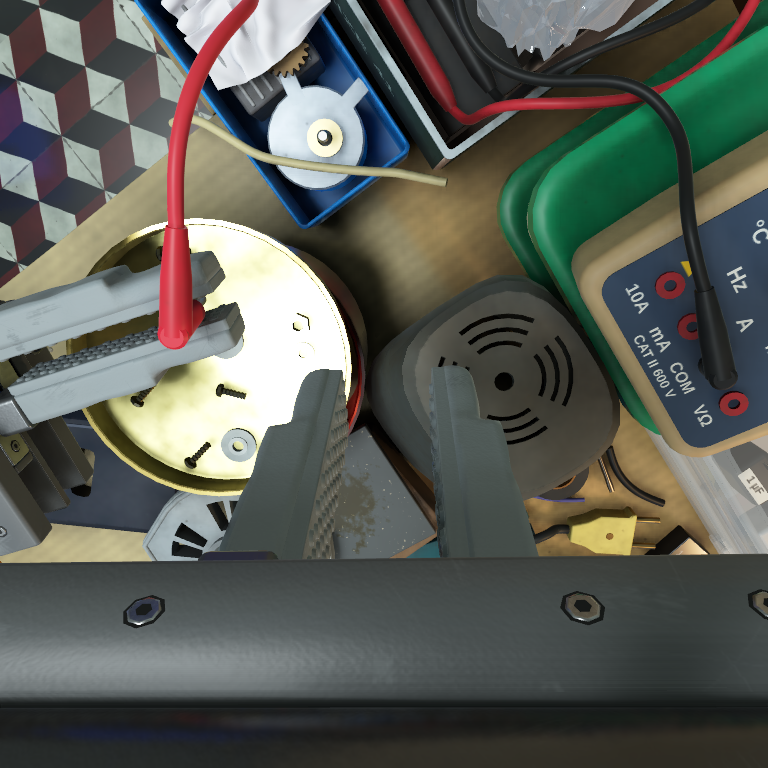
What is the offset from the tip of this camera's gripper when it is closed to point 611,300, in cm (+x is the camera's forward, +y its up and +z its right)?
(4.1, 3.3, 7.6)

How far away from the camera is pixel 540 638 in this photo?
0.064m

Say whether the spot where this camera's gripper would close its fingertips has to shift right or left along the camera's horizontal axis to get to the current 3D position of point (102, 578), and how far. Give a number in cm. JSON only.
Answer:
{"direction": "left", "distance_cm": 3.6}

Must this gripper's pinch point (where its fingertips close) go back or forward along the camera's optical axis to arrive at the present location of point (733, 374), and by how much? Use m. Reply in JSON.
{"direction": "forward", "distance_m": 0.029}

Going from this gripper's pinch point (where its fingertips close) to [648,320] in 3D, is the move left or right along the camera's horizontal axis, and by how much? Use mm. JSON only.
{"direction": "right", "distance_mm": 89}

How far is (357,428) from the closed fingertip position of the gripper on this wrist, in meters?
0.189

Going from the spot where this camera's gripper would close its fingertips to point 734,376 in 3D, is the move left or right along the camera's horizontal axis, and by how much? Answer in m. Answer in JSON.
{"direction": "right", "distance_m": 0.111}

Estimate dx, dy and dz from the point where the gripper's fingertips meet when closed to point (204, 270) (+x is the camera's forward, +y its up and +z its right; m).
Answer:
(0.016, 0.038, -0.055)

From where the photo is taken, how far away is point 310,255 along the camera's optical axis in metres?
0.352

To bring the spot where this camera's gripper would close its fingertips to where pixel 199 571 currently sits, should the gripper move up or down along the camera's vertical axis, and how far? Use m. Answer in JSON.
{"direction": "down", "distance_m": 0.019}

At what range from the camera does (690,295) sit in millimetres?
199

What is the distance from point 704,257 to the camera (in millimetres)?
193

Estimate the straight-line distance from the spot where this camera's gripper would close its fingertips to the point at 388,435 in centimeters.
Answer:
22.4

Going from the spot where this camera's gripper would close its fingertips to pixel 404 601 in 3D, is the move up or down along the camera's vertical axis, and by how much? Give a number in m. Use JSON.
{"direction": "down", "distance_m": 0.021}

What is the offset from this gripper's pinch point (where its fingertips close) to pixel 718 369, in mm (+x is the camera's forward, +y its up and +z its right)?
(29, 9, 106)

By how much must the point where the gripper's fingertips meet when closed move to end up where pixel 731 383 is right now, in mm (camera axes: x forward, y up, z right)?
(30, 5, 111)

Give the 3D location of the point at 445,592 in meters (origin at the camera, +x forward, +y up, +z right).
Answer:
(0.071, -0.025, 0.007)

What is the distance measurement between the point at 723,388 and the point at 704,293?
3.3cm
